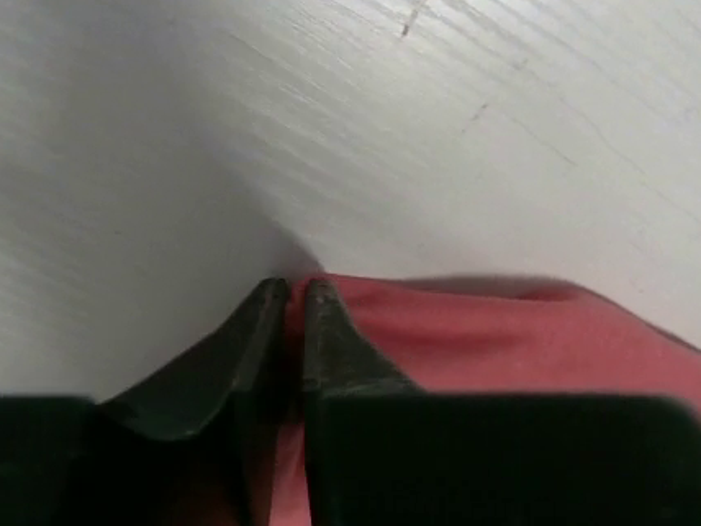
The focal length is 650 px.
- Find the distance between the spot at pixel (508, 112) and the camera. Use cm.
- 13.3 cm
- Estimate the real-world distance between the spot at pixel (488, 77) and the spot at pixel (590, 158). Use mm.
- 32 mm
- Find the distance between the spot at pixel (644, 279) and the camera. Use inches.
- 6.6 in
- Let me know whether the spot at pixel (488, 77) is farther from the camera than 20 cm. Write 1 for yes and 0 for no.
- 0
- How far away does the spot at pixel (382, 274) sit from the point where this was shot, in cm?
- 15.1 cm
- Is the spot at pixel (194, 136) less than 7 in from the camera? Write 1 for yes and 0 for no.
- 1
